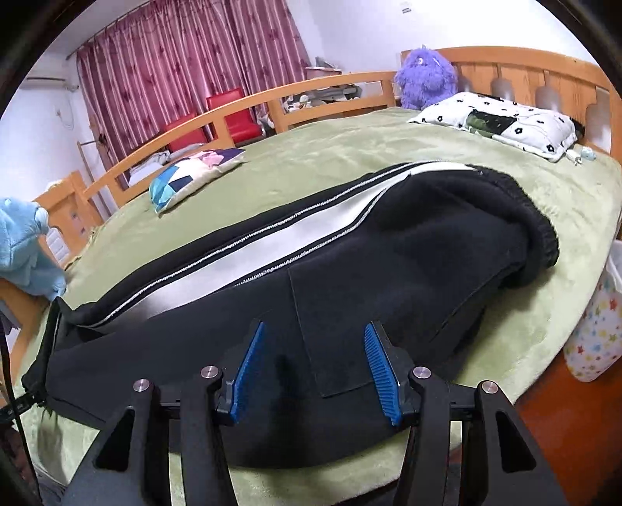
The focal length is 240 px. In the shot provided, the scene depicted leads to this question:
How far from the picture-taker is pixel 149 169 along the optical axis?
157.1 centimetres

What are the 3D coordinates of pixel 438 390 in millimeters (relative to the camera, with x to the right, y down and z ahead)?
(40, 41, 64)

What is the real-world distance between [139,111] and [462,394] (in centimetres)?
280.0

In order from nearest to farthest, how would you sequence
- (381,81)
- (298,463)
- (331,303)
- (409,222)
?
(298,463)
(331,303)
(409,222)
(381,81)

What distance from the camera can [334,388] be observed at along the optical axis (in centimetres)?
12.3

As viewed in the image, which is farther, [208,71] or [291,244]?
[208,71]

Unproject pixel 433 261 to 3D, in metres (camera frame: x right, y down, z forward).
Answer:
(0.082, -0.003, 0.154)

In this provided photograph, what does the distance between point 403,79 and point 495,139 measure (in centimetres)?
72.8

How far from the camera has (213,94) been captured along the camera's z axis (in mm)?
1736

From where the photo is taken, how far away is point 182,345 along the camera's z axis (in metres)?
0.149

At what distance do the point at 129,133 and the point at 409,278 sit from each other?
2.767 meters

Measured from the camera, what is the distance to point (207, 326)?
15.9cm

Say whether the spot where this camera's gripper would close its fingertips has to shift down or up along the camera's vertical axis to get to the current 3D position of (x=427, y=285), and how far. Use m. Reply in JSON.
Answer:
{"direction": "up", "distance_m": 0.023}

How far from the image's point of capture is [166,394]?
65 millimetres

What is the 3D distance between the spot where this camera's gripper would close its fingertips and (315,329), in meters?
0.019

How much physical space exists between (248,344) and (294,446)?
0.068m

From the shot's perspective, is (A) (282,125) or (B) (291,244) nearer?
(B) (291,244)

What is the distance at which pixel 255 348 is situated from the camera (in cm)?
9.9

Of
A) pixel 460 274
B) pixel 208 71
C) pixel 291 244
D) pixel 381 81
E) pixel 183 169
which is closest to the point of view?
pixel 460 274

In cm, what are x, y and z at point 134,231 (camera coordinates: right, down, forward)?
(-57.0, -10.5, 59.2)

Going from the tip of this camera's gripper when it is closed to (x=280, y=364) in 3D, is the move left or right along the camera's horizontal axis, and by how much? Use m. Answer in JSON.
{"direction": "left", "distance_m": 0.022}

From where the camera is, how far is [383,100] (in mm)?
1091

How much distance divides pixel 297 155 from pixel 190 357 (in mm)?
661

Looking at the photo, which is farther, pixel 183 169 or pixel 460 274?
pixel 183 169

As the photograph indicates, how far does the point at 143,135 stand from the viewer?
1674 millimetres

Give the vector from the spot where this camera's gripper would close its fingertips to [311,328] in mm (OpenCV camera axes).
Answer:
(-4, 3, 20)

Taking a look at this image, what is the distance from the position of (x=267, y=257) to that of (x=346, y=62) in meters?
2.364
